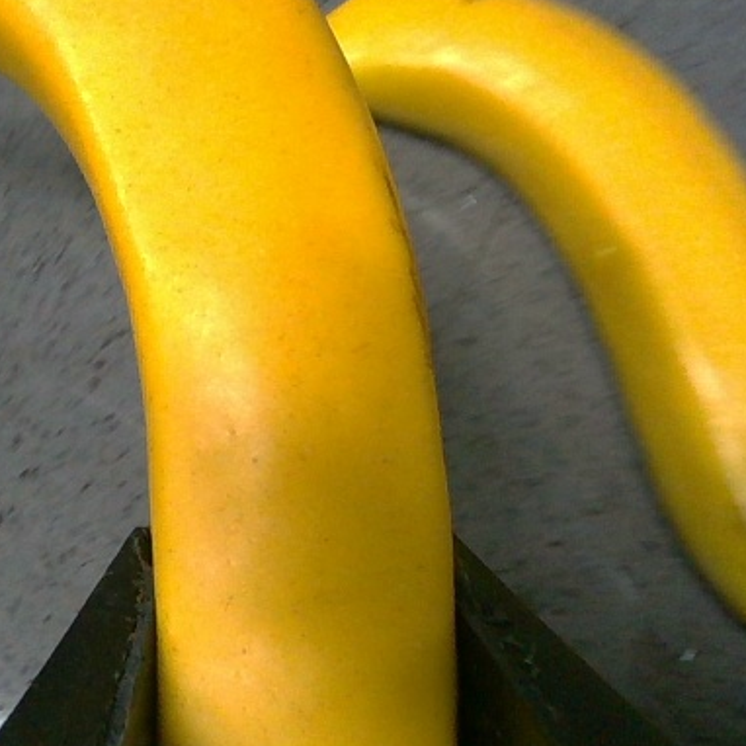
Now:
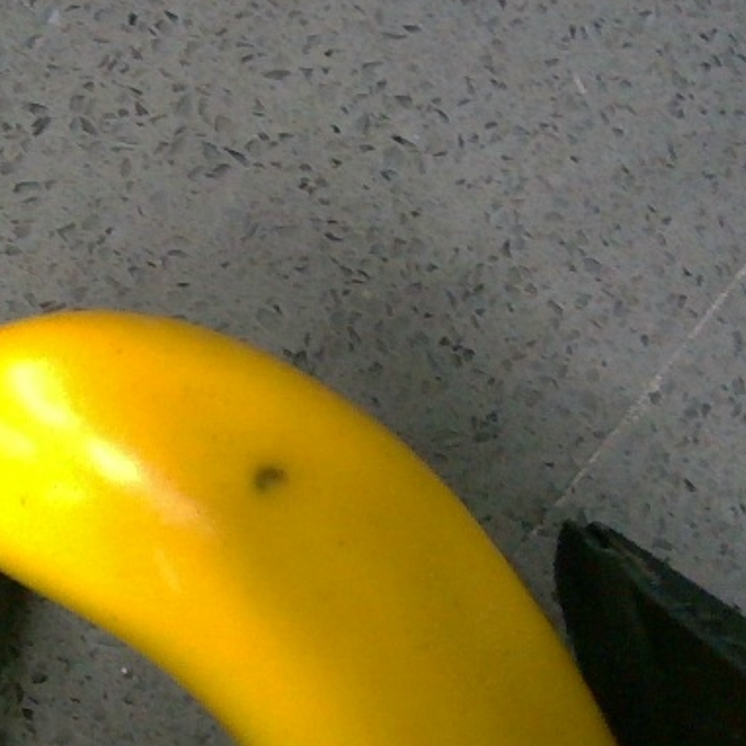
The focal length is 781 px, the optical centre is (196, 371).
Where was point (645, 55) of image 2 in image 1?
out of view
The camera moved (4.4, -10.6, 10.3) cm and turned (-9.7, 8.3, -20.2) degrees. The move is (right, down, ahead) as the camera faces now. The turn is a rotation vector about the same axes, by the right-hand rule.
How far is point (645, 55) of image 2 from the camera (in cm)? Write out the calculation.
Same point in image 1: out of view, so can't triangulate
Estimated depth ~ 14.5 cm
